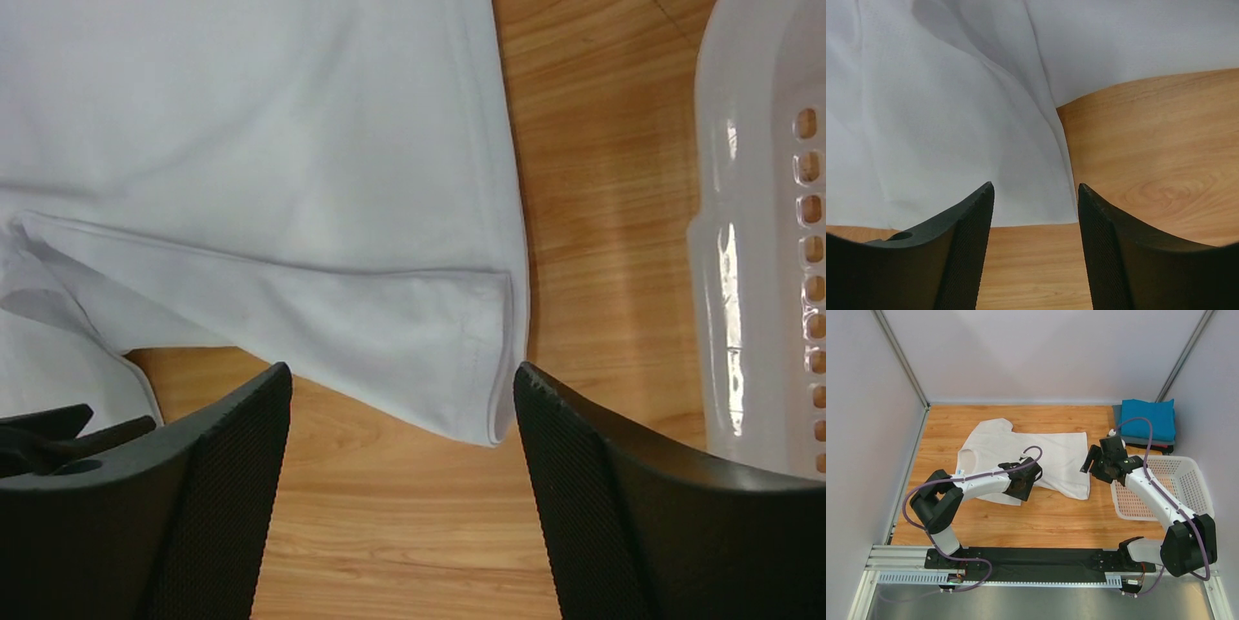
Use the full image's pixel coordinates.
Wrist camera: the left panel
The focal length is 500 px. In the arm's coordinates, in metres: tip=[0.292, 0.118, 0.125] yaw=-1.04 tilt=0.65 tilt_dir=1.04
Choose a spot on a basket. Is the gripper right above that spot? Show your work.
Basket: at (755, 259)
Where the gripper would land: (483, 285)
Error right in the picture ≈ 0.113 m
Error up in the picture ≈ 0.021 m
Picture right, in the arm's axes = (cos(yaw), sin(yaw)) = (cos(-1.04), sin(-1.04)) = (0.506, -0.862)
Picture up, in the arm's axes = (-sin(yaw), cos(yaw)) = (0.862, 0.506)
Move = error right × picture right + error up × picture up = 0.113 × (0.506, -0.862) + 0.021 × (0.862, 0.506) = (0.075, -0.087) m
Goal = tip + move = (0.292, 0.118) + (0.075, -0.087) = (0.367, 0.031) m
Length of the move = √(0.075² + (-0.087)²) = 0.115 m
Lined up (within 0.02 m)? 0.115 ≥ 0.02, so no
